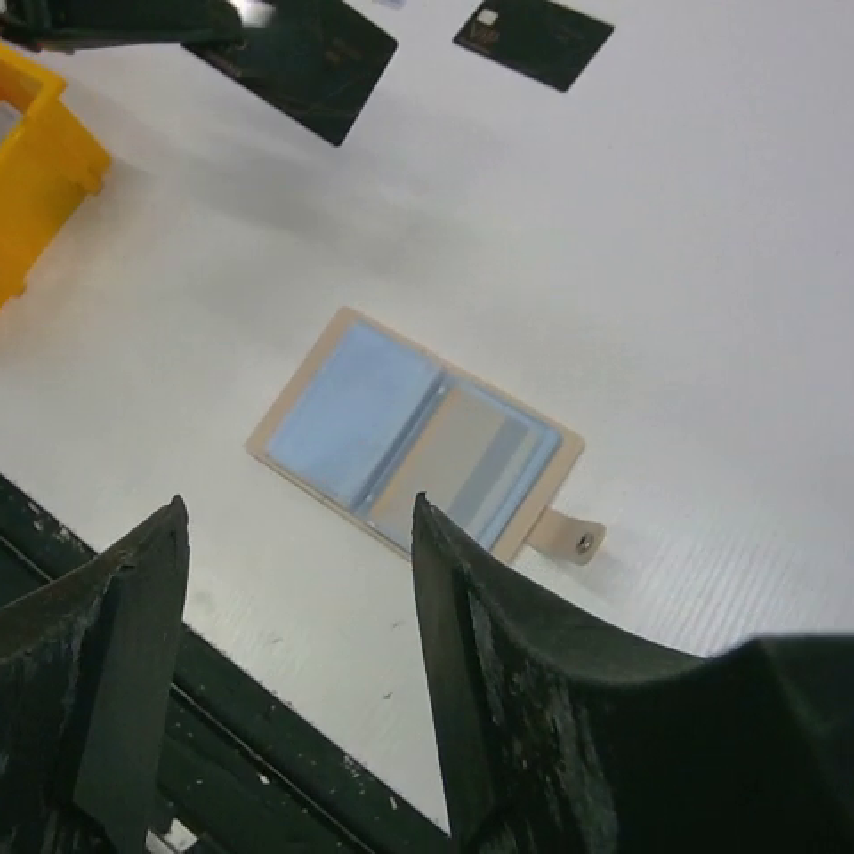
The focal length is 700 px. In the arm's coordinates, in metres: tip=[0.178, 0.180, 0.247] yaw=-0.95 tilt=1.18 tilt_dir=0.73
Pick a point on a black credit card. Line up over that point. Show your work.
Black credit card: pixel (315, 61)
Going straight down, the gripper lands at: (428, 591)
Gap right in the picture ~ -0.022 m
Gap up in the picture ~ 0.225 m
Picture right, in the arm's axes = (cos(yaw), sin(yaw)) = (cos(-0.95), sin(-0.95)) = (0.582, -0.813)
Picture up, in the arm's axes = (-sin(yaw), cos(yaw)) = (0.813, 0.582)
Move = gap right * picture right + gap up * picture up = -0.022 * (0.582, -0.813) + 0.225 * (0.813, 0.582) = (0.170, 0.149) m
Target = tip + move = (0.178, 0.180) + (0.170, 0.149) = (0.348, 0.329) m
Distance to move = sqrt(0.170**2 + 0.149**2) = 0.226 m
Already lined up (within 0.02 m)? 0.226 >= 0.02, so no
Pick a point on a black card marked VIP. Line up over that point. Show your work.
Black card marked VIP: pixel (541, 40)
Going straight down, the gripper lands at: (428, 591)
Gap right in the picture ~ 0.089 m
Gap up in the picture ~ 0.333 m
Picture right, in the arm's axes = (cos(yaw), sin(yaw)) = (cos(-0.95), sin(-0.95)) = (0.582, -0.813)
Picture up, in the arm's axes = (-sin(yaw), cos(yaw)) = (0.813, 0.582)
Move = gap right * picture right + gap up * picture up = 0.089 * (0.582, -0.813) + 0.333 * (0.813, 0.582) = (0.323, 0.121) m
Target = tip + move = (0.178, 0.180) + (0.323, 0.121) = (0.501, 0.301) m
Distance to move = sqrt(0.323**2 + 0.121**2) = 0.345 m
Already lined up (within 0.02 m)? 0.345 >= 0.02, so no
